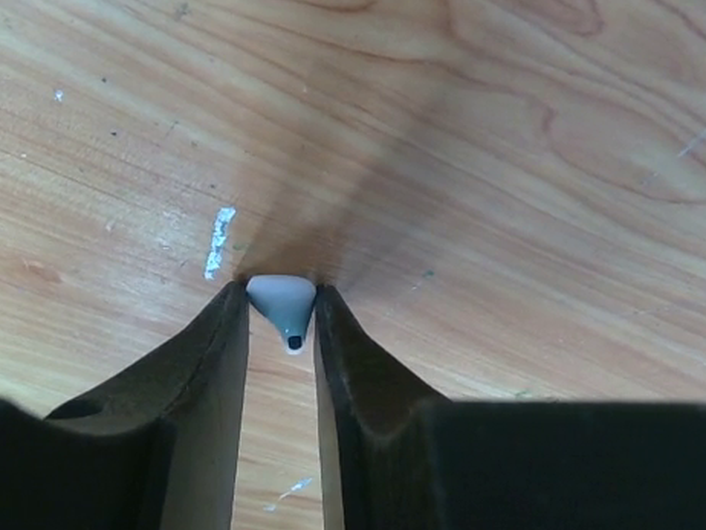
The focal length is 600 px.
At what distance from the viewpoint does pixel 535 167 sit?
0.12 m

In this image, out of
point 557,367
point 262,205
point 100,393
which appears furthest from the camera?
point 557,367

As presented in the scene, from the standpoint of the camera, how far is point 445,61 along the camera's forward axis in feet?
0.34

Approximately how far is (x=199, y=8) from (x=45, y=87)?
0.115ft

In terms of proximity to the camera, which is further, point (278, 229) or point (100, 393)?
point (278, 229)

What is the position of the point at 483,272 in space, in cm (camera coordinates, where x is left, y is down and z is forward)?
(-3.1, 0.2, 14.6)

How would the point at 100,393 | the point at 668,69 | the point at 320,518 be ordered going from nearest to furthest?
the point at 100,393 < the point at 668,69 < the point at 320,518

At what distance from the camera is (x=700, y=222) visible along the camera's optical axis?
0.438 feet

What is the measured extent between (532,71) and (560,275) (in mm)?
59

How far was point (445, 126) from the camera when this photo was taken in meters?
0.11

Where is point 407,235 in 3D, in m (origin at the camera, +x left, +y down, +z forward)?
(-0.012, -0.007, 0.136)

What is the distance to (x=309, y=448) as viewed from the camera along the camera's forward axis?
221 millimetres

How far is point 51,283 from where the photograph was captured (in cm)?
14.8

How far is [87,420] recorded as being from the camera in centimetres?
6.7

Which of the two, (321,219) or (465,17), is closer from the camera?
(465,17)

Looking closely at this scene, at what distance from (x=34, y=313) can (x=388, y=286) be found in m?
0.10

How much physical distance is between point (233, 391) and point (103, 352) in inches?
2.92

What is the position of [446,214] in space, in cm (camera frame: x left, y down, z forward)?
(-2.0, -1.1, 13.1)

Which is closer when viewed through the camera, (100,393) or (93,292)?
(100,393)

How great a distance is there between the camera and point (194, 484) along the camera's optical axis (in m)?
0.08

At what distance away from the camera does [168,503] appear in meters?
0.06
